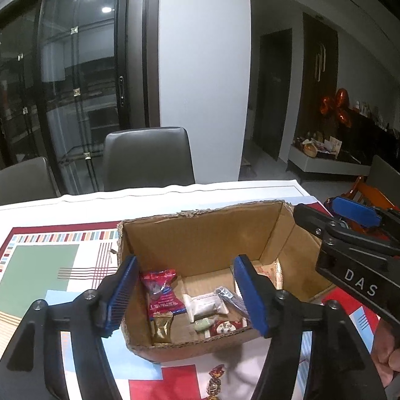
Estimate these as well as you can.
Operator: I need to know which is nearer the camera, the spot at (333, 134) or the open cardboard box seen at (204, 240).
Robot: the open cardboard box seen at (204, 240)
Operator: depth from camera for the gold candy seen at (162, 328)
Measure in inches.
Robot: 8.5 inches
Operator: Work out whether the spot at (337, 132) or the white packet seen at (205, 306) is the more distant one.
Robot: the spot at (337, 132)
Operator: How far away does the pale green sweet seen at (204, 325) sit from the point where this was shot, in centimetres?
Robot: 22.7 centimetres
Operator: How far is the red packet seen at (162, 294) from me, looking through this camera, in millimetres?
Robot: 242 millimetres
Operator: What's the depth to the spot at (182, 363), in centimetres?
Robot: 18.6 centimetres
